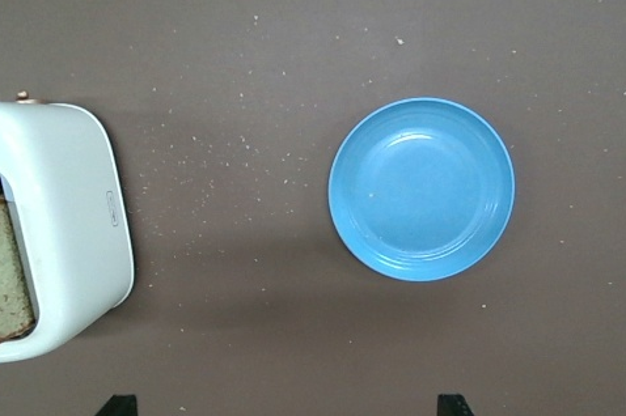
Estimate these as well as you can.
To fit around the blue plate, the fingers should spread 19.9 cm.
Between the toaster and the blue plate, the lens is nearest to the toaster.
